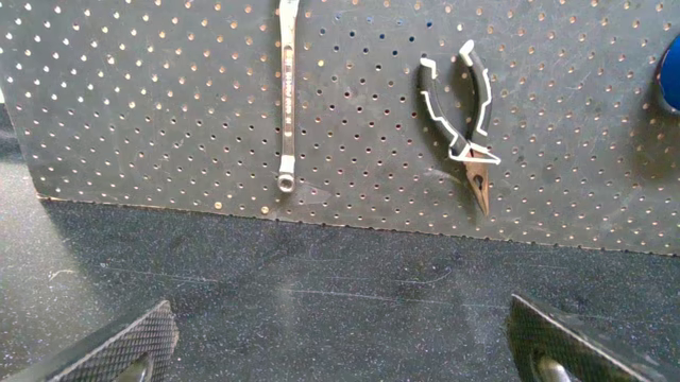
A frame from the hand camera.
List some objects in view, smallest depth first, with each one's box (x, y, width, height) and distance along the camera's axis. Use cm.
1. silver metal wrench: [277, 0, 23, 193]; 29.2 cm
2. black and white pliers: [419, 40, 81, 175]; 32.0 cm
3. gray perforated pegboard: [0, 0, 680, 254]; 33.3 cm

